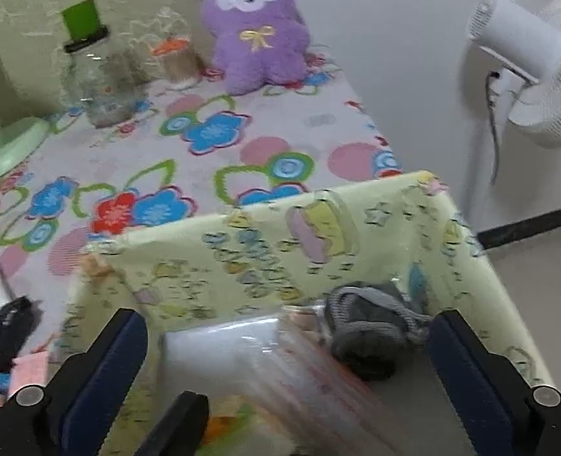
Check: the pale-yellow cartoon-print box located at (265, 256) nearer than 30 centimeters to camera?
Yep

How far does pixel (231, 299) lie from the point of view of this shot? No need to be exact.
Its depth is about 23 centimeters.

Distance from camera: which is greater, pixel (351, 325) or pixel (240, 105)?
That would be pixel (240, 105).

